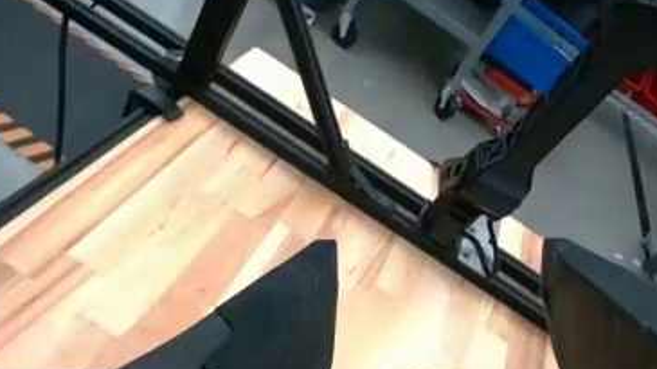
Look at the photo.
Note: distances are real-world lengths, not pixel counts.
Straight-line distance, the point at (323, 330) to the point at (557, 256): 4 cm.
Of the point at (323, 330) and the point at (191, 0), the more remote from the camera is the point at (191, 0).
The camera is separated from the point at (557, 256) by 10 cm.
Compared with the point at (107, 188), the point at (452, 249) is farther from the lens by 13 cm.
